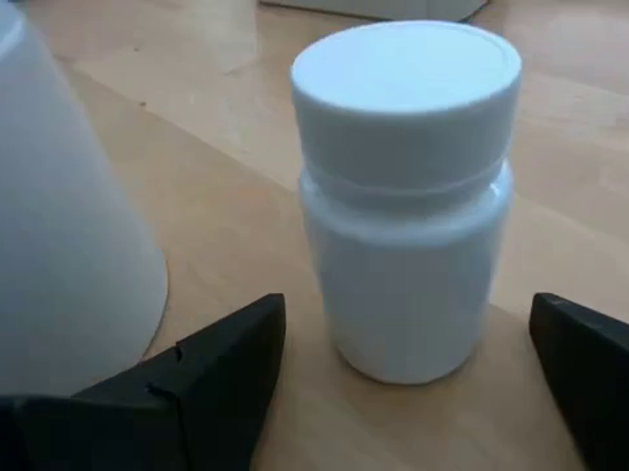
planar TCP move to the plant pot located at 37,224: Left 7.4cm, then up 3.0cm
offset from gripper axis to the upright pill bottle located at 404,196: Left 0.5cm, then up 4.0cm
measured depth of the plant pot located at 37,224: 8.1cm
